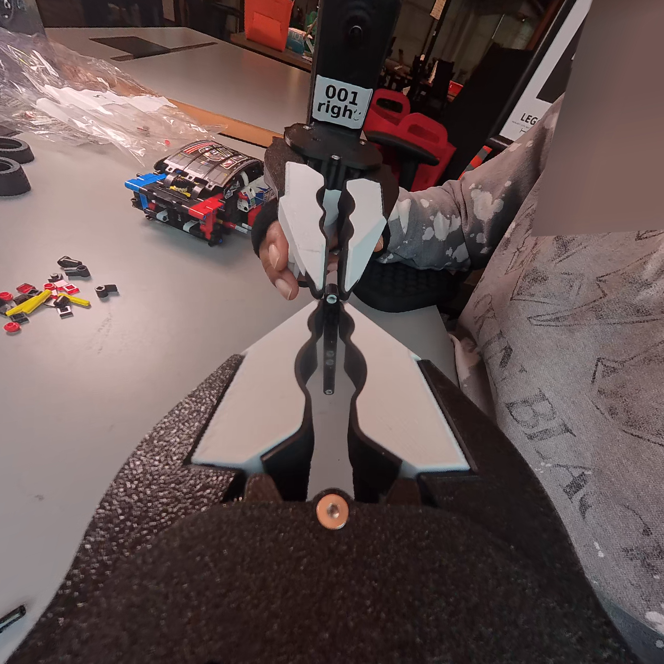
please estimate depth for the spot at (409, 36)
~434.6 centimetres.
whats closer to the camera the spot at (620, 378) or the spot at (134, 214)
The spot at (620, 378).
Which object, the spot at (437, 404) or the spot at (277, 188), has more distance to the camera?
The spot at (277, 188).
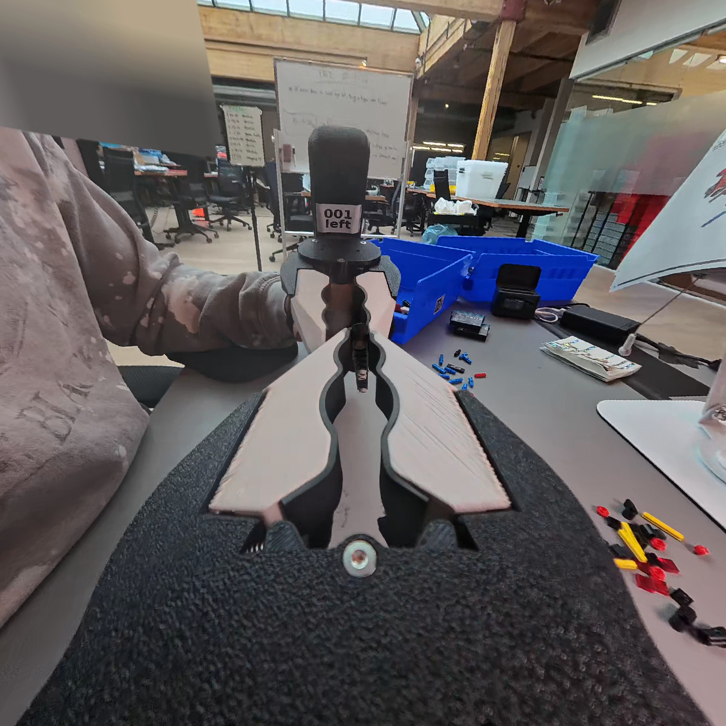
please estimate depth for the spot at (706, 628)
~17.5 centimetres.
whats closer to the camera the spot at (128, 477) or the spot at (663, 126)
The spot at (128, 477).
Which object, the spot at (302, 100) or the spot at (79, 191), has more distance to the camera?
The spot at (302, 100).
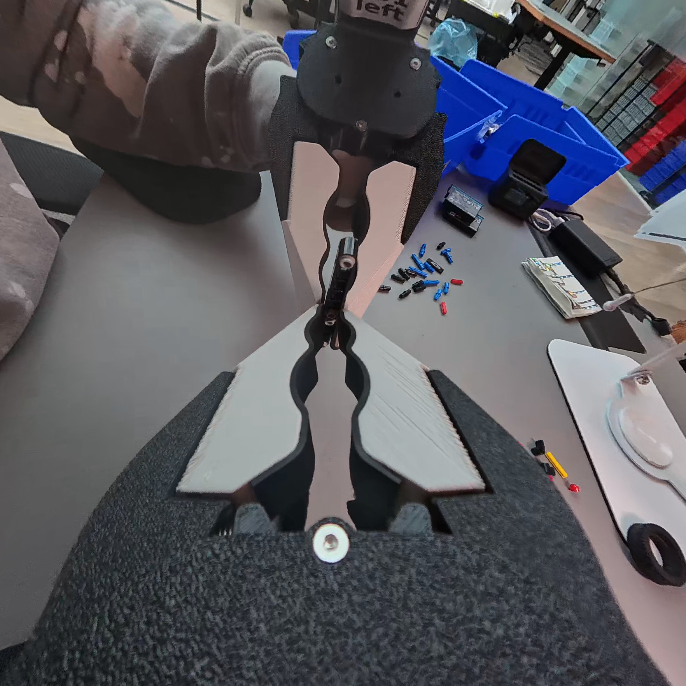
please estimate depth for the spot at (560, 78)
~472.2 centimetres.
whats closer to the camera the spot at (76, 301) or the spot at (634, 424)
The spot at (76, 301).
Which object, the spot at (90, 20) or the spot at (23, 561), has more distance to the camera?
The spot at (90, 20).
